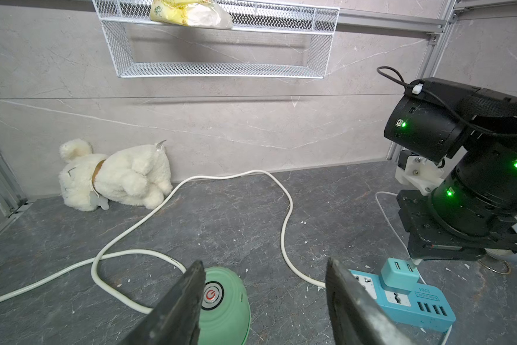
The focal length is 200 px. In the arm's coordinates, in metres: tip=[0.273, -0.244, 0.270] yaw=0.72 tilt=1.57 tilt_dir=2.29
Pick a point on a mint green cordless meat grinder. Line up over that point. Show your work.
Mint green cordless meat grinder: pixel (228, 306)
Going straight down, the gripper lands: below the image
Error right in the image ≈ -0.030 m
Error up in the image ≈ 0.065 m
Image right, in the arm's axes = (cos(yaw), sin(yaw)) = (cos(0.72), sin(0.72)) = (0.752, 0.659)
Image up, in the arm's axes = (-sin(yaw), cos(yaw)) = (-0.659, 0.752)
Move = error right · image right + error up · image up = -0.030 · (0.752, 0.659) + 0.065 · (-0.659, 0.752) = (-0.065, 0.029) m
New position = tip + move = (0.273, -0.244) + (-0.065, 0.029) = (0.208, -0.215) m
Length of the move = √((-0.065)² + 0.029²) = 0.071 m
Lined up before the move (within 0.02 m)? 0.071 ≥ 0.02, so no
